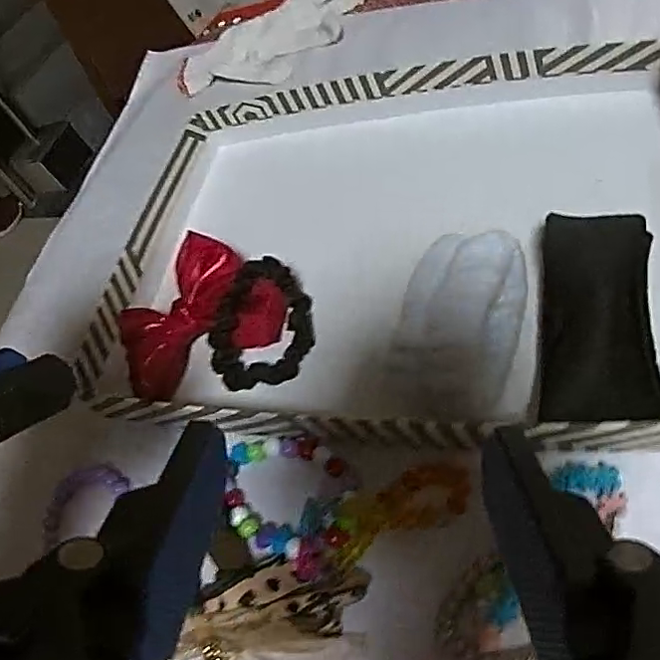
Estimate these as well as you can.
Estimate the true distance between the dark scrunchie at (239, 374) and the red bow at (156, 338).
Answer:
The distance is about 6 centimetres.
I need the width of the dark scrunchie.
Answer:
Roughly 5 centimetres.
